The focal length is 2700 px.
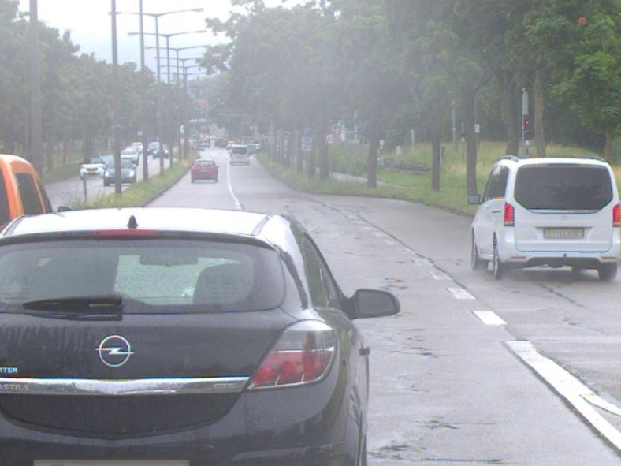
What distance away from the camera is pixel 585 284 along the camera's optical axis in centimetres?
3779

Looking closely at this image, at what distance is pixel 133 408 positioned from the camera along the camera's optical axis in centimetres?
906

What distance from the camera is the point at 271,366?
8882mm

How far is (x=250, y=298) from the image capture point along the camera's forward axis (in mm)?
9192

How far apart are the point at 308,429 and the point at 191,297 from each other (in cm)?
58

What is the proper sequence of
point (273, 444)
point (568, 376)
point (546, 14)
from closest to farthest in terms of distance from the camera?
1. point (273, 444)
2. point (568, 376)
3. point (546, 14)

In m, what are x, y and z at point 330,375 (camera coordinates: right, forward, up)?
(0.07, 9.08, -0.48)

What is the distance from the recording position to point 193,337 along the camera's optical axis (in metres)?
8.85

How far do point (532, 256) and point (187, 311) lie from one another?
3173 centimetres

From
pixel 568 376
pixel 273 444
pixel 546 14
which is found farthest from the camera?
pixel 546 14

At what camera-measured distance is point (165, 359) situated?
889 centimetres

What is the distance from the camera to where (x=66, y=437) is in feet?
29.1

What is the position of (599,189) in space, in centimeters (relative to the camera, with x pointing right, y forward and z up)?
(434, 4038, 65)

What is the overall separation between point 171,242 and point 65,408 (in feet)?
2.36

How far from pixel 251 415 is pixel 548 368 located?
13802mm

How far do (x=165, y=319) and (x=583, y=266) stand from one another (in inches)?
1254

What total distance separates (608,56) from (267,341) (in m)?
51.9

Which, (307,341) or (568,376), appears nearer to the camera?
(307,341)

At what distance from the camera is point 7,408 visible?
8877 millimetres

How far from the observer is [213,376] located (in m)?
8.88

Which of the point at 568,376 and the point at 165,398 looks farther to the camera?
the point at 568,376

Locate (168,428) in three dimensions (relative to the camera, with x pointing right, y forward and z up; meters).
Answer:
(-0.46, 8.84, -0.63)
